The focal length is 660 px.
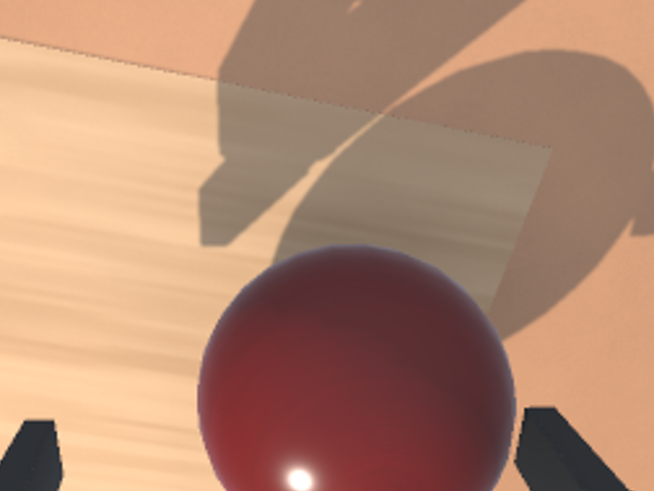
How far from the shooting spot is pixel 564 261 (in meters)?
0.177

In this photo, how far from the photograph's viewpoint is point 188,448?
0.600ft

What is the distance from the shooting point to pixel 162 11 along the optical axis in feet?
0.463

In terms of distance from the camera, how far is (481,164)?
0.538 ft

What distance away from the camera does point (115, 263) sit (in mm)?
160

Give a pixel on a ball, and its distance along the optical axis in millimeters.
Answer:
(356,403), 111 millimeters

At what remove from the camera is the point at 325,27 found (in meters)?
0.148

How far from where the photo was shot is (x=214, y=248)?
0.162 m

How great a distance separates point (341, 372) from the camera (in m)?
0.112
